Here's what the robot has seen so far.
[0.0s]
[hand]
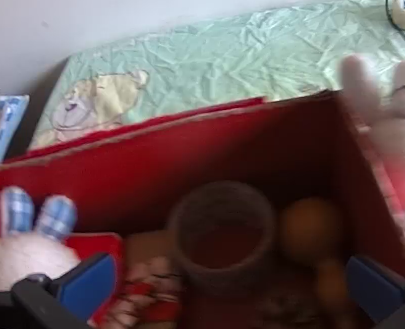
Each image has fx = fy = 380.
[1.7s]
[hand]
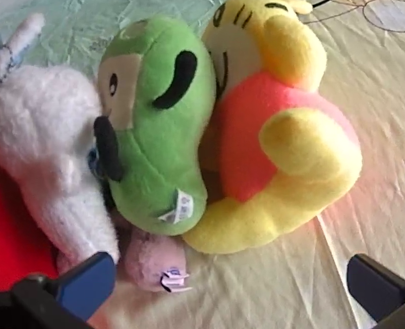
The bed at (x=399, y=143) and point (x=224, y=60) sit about 148 millimetres from each other.
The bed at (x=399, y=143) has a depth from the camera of 260 millimetres.
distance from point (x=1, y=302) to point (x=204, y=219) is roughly 153 millimetres
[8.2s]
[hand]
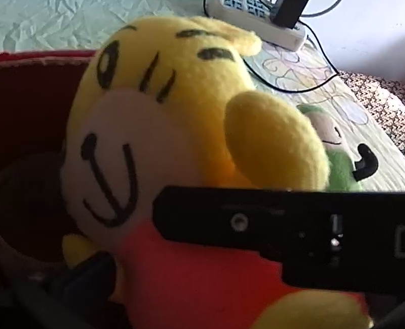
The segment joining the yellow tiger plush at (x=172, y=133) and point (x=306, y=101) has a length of 413 millimetres.
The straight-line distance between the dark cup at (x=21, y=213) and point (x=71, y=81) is 95 millimetres.
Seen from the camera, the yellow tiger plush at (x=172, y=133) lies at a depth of 129 millimetres.
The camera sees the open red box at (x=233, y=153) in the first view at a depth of 278 millimetres.
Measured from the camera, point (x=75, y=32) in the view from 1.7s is 463 millimetres away.
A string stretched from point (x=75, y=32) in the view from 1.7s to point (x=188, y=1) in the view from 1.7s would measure 158 millimetres.
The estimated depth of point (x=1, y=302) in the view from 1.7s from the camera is 85 millimetres.
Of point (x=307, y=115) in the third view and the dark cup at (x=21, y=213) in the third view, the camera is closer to the dark cup at (x=21, y=213) in the third view.
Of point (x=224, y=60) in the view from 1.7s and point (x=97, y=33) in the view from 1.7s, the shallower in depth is point (x=224, y=60) in the view from 1.7s.
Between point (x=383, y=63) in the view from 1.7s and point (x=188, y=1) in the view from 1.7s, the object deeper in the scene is point (x=188, y=1) in the view from 1.7s.
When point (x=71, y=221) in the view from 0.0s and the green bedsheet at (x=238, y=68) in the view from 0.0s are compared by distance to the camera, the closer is point (x=71, y=221) in the view from 0.0s.
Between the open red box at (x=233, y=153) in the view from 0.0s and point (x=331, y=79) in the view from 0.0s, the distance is 244 millimetres.
